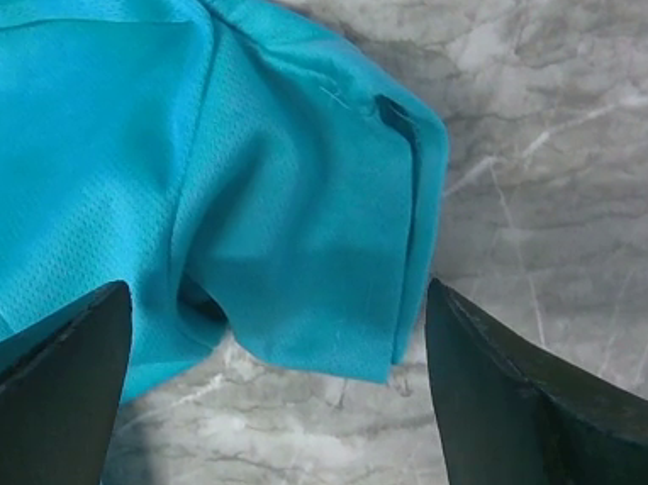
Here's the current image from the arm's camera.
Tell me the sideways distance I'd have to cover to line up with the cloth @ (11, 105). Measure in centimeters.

Probably 7.7 centimeters to the left.

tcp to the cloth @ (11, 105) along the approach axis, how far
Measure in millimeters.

That'd be 64 millimeters.

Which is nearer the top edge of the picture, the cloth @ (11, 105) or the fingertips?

The cloth @ (11, 105) is nearer the top of the picture than the fingertips.

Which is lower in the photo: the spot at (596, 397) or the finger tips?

In the photo, the spot at (596, 397) appears lower than the finger tips.

